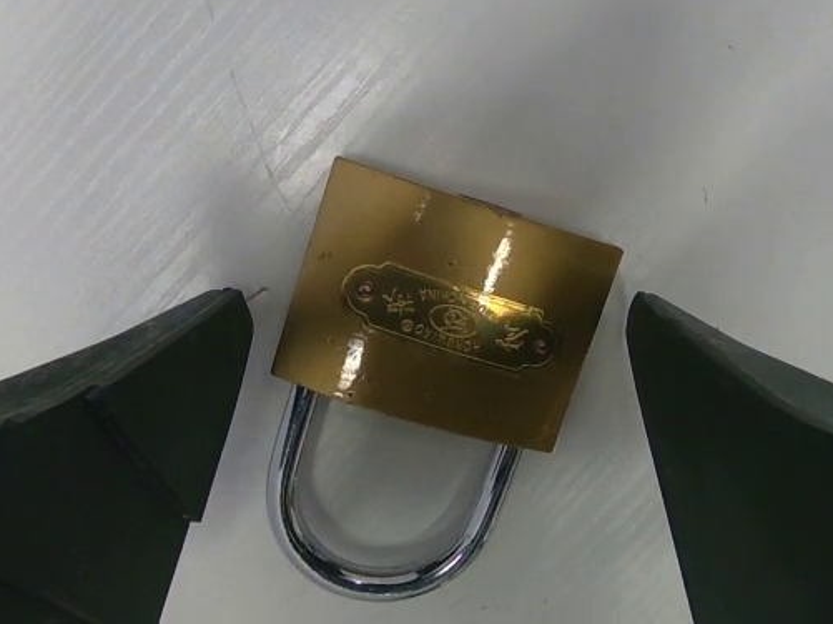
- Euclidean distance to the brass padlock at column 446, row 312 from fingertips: 11 mm
